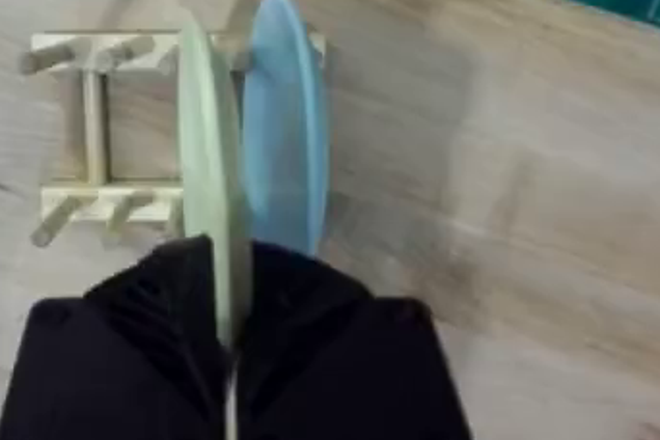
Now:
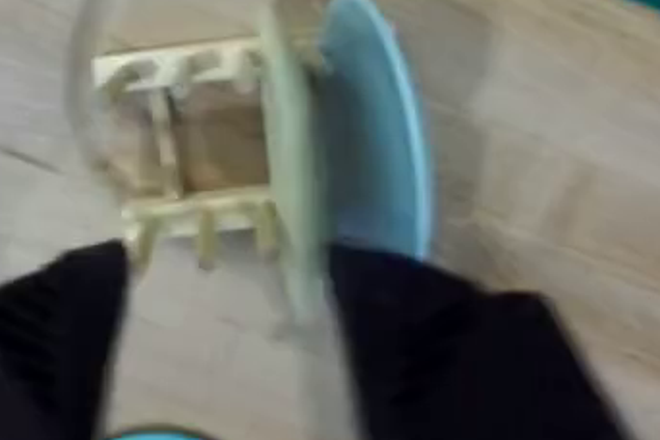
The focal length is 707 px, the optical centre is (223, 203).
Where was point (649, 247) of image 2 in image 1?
[597, 234]
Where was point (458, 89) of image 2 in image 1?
[394, 89]
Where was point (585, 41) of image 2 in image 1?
[512, 36]
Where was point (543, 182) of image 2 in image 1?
[486, 175]
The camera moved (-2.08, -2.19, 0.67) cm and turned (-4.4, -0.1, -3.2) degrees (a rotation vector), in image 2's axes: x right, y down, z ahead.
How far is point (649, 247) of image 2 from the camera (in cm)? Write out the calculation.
Same point in image 1: (597, 234)
Lens distortion: small
Corrected for the turn = (597, 234) rotated by (4.4, 0.1, 3.2) degrees = (597, 201)
Disparity in x = 597 - 649 = -52 px
Pixels from centre = 597 - 223 = 374 px
Depth = (focal length · move right - pixels from centre · move ahead) / disparity = (707 · (-2.08) - 374 · 0.67) / (-52) = (-1470.56 - 250.58) / (-52) = -1721.14 / (-52) = 33.1 cm
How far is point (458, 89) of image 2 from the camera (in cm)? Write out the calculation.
Same point in image 1: (394, 89)
Lens distortion: small
Corrected for the turn = (394, 89) rotated by (4.4, 0.1, 3.2) degrees = (406, 42)
Disparity in x = 406 - 458 = -52 px
Pixels from centre = 406 - 223 = 183 px
Depth = (focal length · move right - pixels from centre · move ahead) / disparity = (707 · (-2.08) - 183 · 0.67) / (-52) = (-1470.56 - 122.61) / (-52) = -1593.17 / (-52) = 30.6 cm
